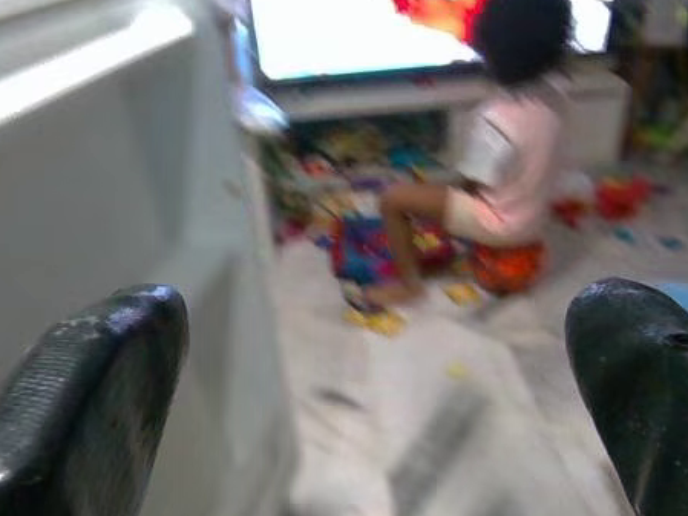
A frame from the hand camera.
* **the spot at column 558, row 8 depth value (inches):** 47.8
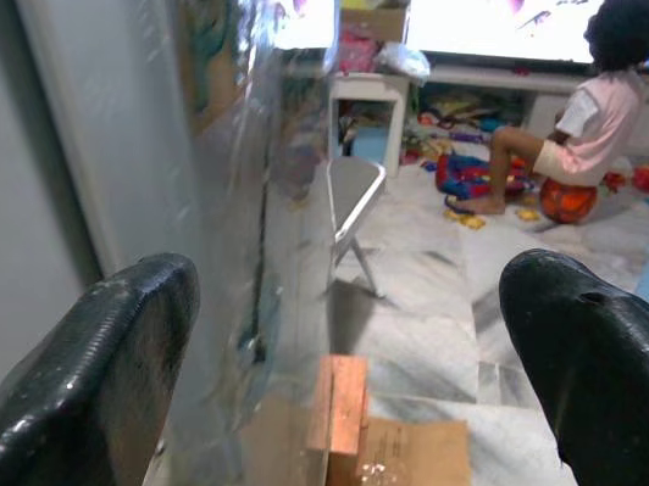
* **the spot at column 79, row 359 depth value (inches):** 2.5
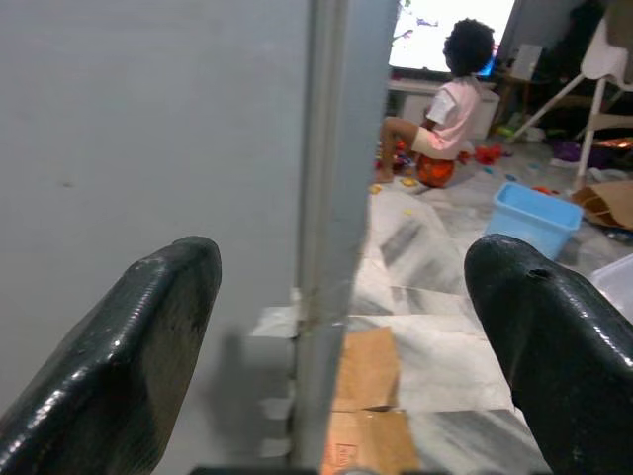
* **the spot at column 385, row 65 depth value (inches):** 7.3
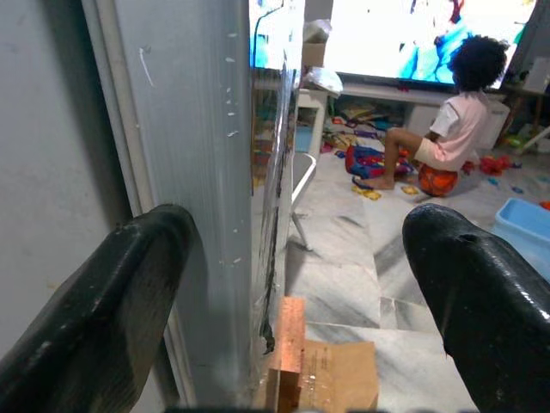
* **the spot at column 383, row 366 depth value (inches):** 38.9
